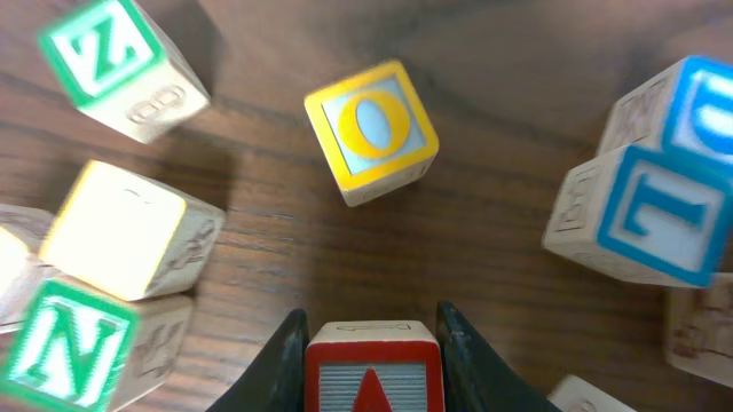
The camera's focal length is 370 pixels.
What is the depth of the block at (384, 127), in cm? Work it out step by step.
Real size: about 2.9 cm
Opposite edges: (325, 153), (424, 110)
Size in pixels = sqrt((424 - 325)^2 + (153 - 110)^2) = 108 px
Distance = focal length * real size / size in pixels = 370 * 2.9 / 108 = 9.9 cm
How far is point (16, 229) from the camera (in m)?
0.103
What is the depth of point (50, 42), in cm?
10.8
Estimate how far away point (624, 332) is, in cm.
11.9
